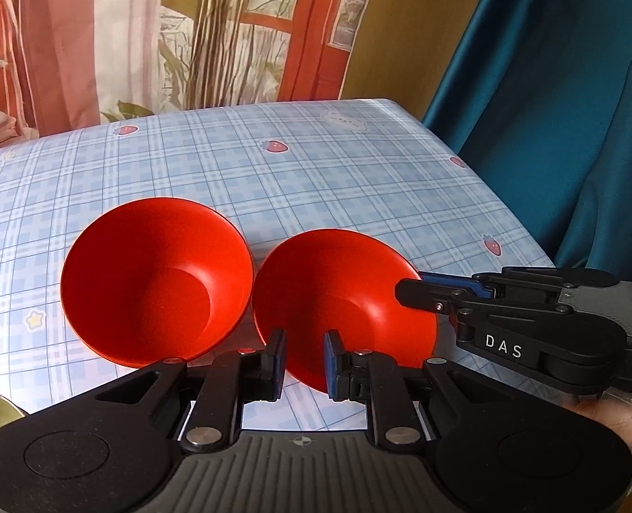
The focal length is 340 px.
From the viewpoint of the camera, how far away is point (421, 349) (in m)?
0.205

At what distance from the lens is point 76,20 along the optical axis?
282 millimetres

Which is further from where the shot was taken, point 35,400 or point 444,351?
point 444,351

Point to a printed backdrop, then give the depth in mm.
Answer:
(174,33), 369 mm

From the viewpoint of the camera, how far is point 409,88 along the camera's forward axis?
629mm

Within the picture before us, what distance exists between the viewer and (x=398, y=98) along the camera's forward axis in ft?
2.090

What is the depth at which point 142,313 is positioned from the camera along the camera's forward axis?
213 mm

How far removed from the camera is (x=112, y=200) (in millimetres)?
274

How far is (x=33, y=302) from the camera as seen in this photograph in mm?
192

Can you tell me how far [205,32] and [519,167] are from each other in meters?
0.494

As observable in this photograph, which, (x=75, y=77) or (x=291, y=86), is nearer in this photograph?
(x=75, y=77)

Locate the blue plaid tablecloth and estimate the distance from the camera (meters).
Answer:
(355, 168), 0.388 meters

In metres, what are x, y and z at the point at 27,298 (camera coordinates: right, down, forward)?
(-0.225, 0.034, 0.191)

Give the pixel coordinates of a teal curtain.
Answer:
(558, 110)

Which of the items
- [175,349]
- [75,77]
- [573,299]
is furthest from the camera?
[75,77]

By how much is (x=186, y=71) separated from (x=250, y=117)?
0.462 ft

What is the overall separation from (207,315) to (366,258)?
0.120m

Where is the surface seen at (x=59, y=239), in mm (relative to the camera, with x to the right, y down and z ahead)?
(-221, -14, 231)

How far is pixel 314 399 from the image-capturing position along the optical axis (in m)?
0.213

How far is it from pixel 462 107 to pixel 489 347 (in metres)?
0.626
